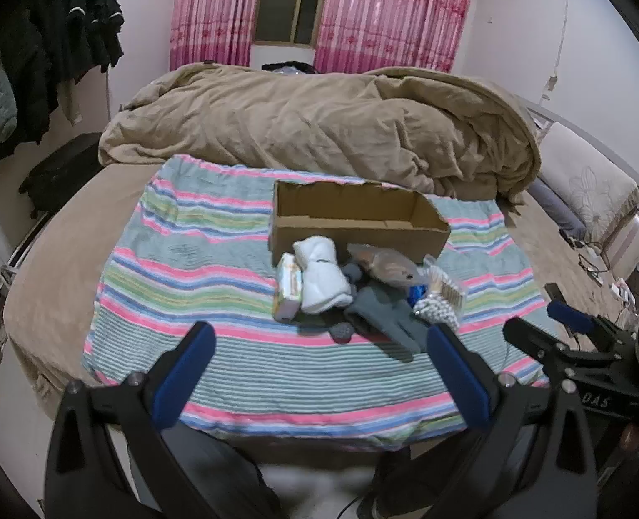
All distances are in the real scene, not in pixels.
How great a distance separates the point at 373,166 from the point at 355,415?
0.468 metres

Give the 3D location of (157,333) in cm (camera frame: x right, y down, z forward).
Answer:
(-19.4, 9.0, 25.3)

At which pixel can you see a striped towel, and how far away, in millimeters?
(196, 276), 310 millimeters

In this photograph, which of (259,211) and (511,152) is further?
(511,152)

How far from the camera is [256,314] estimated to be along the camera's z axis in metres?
0.278

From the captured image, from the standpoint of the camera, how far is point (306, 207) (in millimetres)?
416

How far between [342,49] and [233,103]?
2317 mm

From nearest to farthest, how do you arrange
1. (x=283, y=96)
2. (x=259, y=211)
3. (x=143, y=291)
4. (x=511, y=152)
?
(x=143, y=291), (x=259, y=211), (x=511, y=152), (x=283, y=96)

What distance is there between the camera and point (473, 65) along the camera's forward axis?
5.951ft

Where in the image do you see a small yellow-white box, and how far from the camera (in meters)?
(287,291), 0.256 meters

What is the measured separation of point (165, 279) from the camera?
300 millimetres

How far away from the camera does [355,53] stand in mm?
2000

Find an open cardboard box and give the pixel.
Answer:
(355, 222)

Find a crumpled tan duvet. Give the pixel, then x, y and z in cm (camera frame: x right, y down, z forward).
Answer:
[321, 122], at (0.5, -30.3, 50.9)

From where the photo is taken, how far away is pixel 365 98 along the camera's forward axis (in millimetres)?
583

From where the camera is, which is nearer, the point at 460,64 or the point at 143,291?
the point at 143,291

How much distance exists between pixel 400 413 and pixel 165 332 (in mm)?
287

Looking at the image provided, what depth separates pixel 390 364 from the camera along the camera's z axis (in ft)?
0.855

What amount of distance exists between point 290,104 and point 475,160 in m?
0.481

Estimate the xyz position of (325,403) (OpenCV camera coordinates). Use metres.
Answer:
(0.006, 0.143, 0.225)

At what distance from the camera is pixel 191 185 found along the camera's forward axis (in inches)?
16.41
